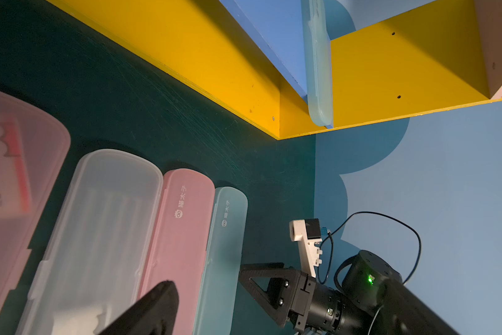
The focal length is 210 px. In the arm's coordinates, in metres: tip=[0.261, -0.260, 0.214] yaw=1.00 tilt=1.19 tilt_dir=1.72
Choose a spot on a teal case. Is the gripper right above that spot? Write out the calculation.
Teal case: pixel (230, 211)
Going straight down, the gripper lands at: (91, 248)
Gap right in the image: about 0.171 m
Gap up in the image: about 0.026 m
Image right, in the arm's axes = (cos(yaw), sin(yaw)) = (cos(1.00), sin(1.00)) = (0.540, 0.841)
Image up, in the arm's axes = (-sin(yaw), cos(yaw)) = (-0.841, 0.540)
Move = gap right * image right + gap up * image up = 0.171 * (0.540, 0.841) + 0.026 * (-0.841, 0.540) = (0.070, 0.158) m
New position = tip + move = (0.261, -0.260) + (0.070, 0.158) = (0.331, -0.102) m
Distance to move = sqrt(0.070^2 + 0.158^2) = 0.173 m
Lined up (within 0.02 m)? 0.173 >= 0.02, so no
